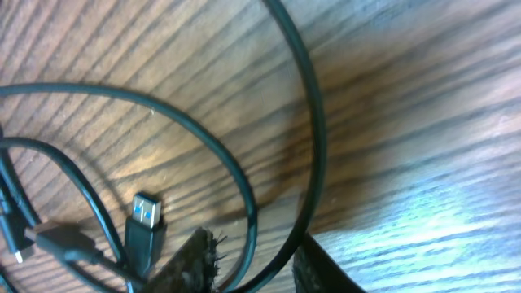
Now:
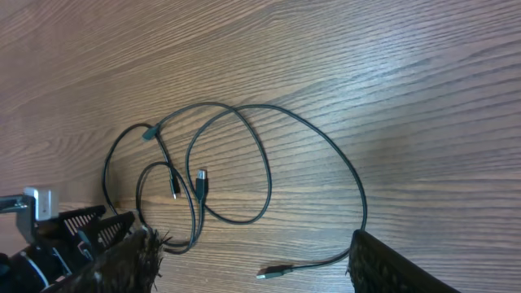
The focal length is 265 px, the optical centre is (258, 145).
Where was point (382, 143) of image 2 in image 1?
out of view
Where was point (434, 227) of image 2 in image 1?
out of view
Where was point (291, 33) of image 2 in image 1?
out of view
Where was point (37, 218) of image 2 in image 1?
out of view
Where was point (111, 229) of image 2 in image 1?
out of view
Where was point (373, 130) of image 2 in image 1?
out of view
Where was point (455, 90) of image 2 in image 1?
out of view
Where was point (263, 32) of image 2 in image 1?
out of view
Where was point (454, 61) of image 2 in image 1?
out of view
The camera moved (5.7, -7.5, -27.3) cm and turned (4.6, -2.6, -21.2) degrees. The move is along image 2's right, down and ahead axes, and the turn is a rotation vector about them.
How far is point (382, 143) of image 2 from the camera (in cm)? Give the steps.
In image 1: out of view, so can't triangulate
Depth ≈ 28.0 cm
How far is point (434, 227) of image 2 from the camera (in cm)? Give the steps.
In image 1: out of view, so can't triangulate
Depth ≈ 26.9 cm
